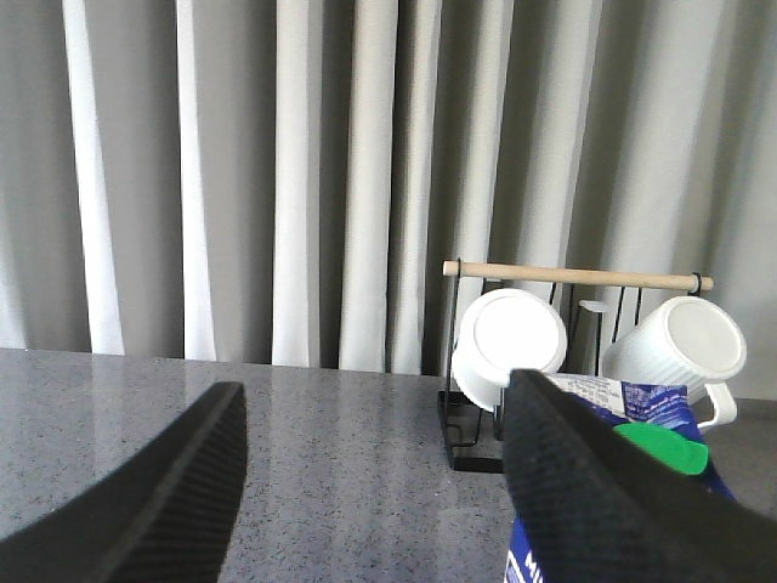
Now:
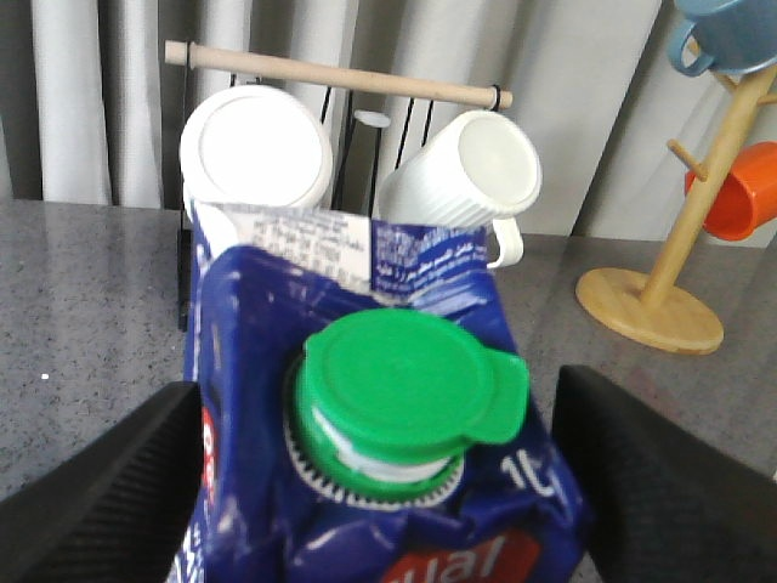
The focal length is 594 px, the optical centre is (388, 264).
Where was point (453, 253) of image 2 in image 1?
[668, 399]
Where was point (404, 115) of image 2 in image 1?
[617, 301]
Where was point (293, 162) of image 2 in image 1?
[538, 341]
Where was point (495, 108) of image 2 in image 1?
[698, 292]
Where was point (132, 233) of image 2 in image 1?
[404, 394]
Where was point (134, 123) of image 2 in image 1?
[405, 312]
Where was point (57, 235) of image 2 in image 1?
[354, 394]
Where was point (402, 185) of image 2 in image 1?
[622, 356]
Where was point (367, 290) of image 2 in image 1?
[624, 416]
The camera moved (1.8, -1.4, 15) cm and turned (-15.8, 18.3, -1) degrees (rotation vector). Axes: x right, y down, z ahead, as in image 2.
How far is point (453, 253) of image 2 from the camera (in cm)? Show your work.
Same point in image 1: (668, 399)
Lens distortion: small
Corrected for the turn = (668, 399) rotated by (15.8, -18.3, 1) degrees = (455, 230)
Parallax in y = 230 - 253 = -23 px
Pixels from centre = 230 - 264 = -34 px
Depth = (focal length * move down - pixels from centre * move ahead) / parallax = (594 * (-1.4) - (-34) * 15) / (-23) = (-831.6 - (-510)) / (-23) = -321.6 / (-23) = 14.0 cm
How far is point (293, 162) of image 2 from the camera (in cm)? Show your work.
Same point in image 1: (538, 341)
Lens distortion: small
Corrected for the turn = (538, 341) rotated by (15.8, -18.3, 1) degrees = (344, 176)
Parallax in x = 344 - 293 = 51 px
Pixels from centre = 344 - 388 = -44 px
Depth = (focal length * move right - pixels from centre * move ahead) / parallax = (594 * 1.8 - (-44) * 15) / 51 = (1069.2 - (-660)) / 51 = 1729.2 / 51 = 33.9 cm
